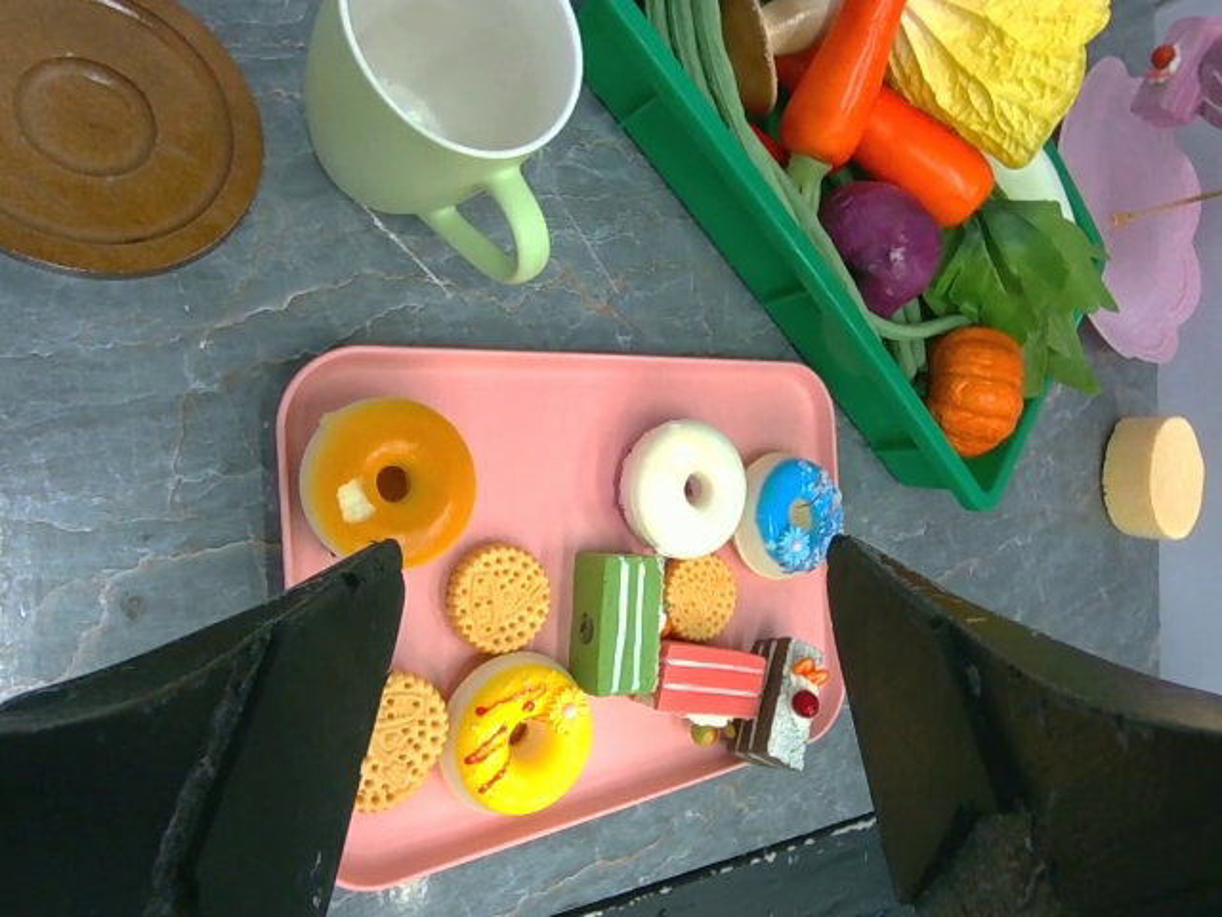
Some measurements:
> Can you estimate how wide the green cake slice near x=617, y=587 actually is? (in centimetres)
Maybe 4.1 centimetres.
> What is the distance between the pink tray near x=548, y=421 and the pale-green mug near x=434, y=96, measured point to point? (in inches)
It comes to 5.8 inches.
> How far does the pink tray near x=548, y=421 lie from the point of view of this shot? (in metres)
About 0.357 metres.
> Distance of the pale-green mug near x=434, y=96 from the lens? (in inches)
Its depth is about 12.2 inches.
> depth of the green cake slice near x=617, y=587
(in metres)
0.345 metres, roughly.
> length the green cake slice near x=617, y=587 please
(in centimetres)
Around 6.3 centimetres, longest side.
